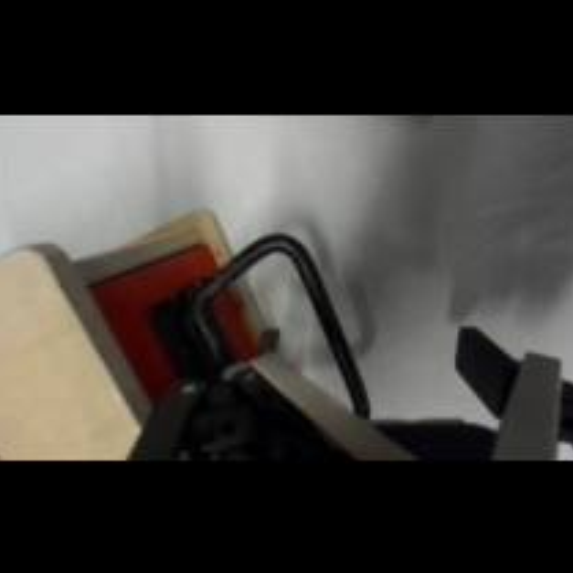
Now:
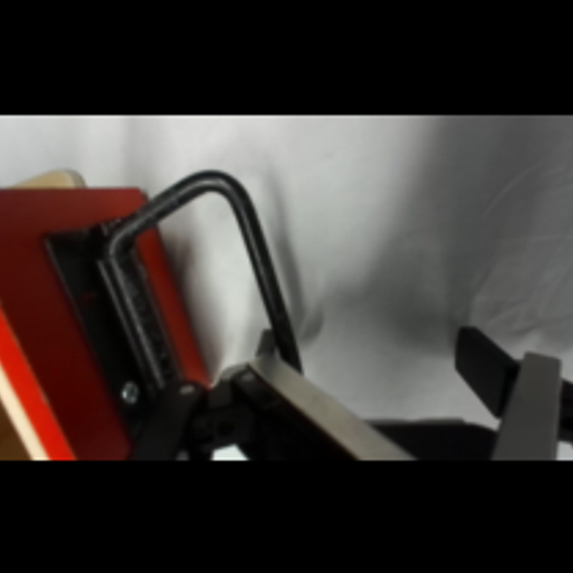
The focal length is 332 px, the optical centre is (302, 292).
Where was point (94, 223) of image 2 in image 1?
moved
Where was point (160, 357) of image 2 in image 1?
moved
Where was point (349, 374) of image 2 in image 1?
hidden
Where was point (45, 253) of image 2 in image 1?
moved
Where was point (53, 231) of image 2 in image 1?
moved
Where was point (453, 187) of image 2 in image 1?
out of view
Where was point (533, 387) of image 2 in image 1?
on the gripper
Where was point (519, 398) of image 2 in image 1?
on the gripper
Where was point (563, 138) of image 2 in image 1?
out of view
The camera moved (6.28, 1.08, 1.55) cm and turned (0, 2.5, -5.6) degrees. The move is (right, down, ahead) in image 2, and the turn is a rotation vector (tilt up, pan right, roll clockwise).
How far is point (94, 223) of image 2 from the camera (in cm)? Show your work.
In image 1: it moved, so can't triangulate
Depth ≈ 13.0 cm
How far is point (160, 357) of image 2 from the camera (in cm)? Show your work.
In image 1: it moved, so can't triangulate
Depth ≈ 13.3 cm
